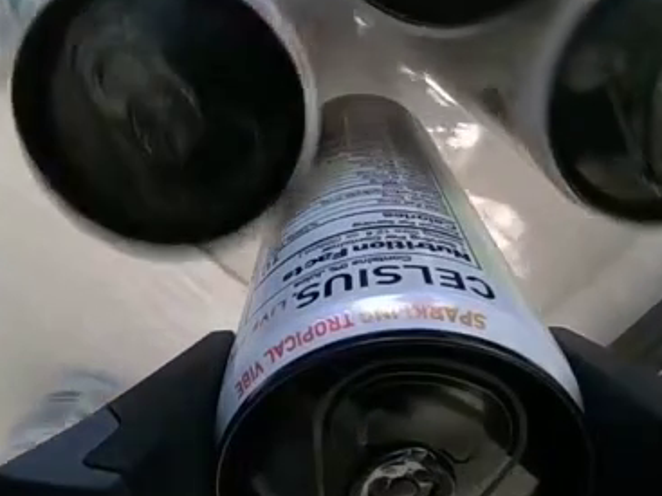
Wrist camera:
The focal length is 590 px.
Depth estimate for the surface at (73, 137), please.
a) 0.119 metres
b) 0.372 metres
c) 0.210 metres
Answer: a)
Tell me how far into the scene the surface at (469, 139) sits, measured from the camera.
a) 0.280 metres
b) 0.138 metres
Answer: a)
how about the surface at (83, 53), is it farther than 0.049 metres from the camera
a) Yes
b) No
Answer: a)
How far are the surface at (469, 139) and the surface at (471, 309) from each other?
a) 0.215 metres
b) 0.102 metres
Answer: a)
